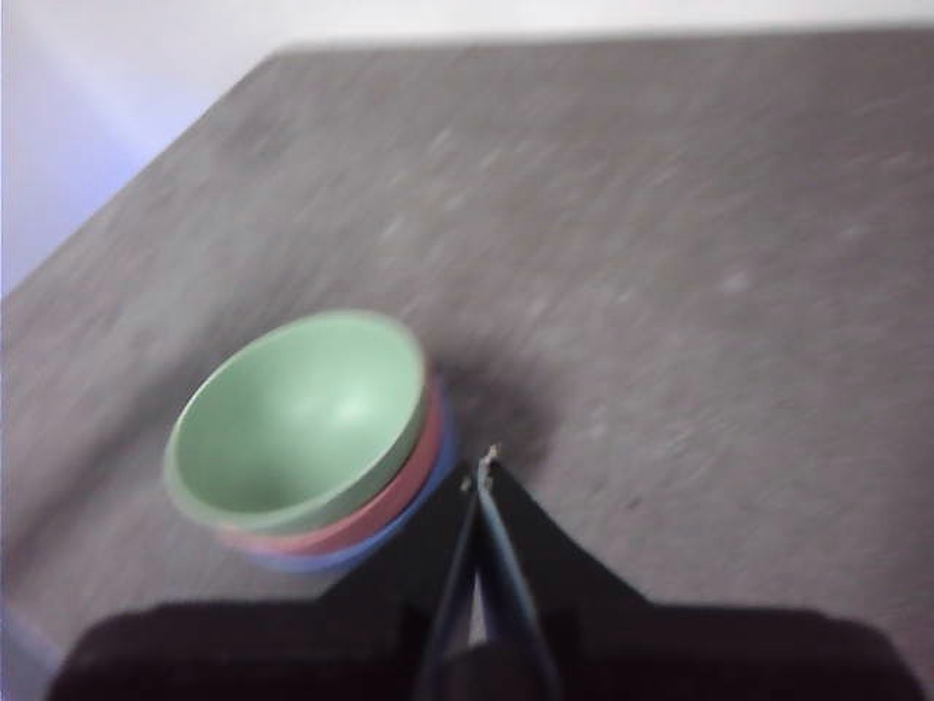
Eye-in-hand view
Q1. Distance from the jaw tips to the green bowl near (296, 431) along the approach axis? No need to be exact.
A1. About 28 centimetres.

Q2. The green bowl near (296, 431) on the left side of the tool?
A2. Yes.

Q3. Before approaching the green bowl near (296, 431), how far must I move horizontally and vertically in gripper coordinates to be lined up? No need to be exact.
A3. Left 12 centimetres; down 14 centimetres.

